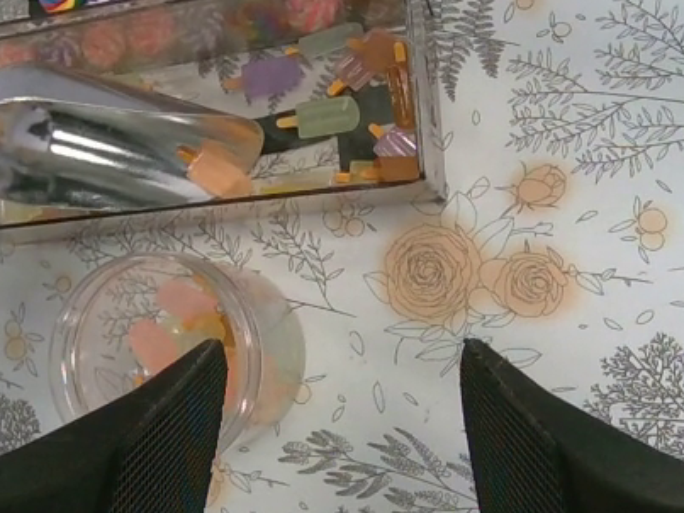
Question: Say the depth of pixel (533, 279). I need it in centimeters. Roughly is fine. Write numbers in words.
Answer: Twenty-seven centimetres

Question: does the camera sit more than 10 centimetres from pixel (65, 194)
Reply YES or NO.
Answer: YES

Question: I need the depth offset of pixel (36, 291) relative to pixel (131, 17), please. I need it in centimeters. Roughly is fine. Write numbers in words.
Answer: Seven centimetres

Question: What is the distance between the camera and pixel (318, 415)? I need it in centimeters. Roughly is fine. Write numbers in words.
Answer: Twenty-nine centimetres

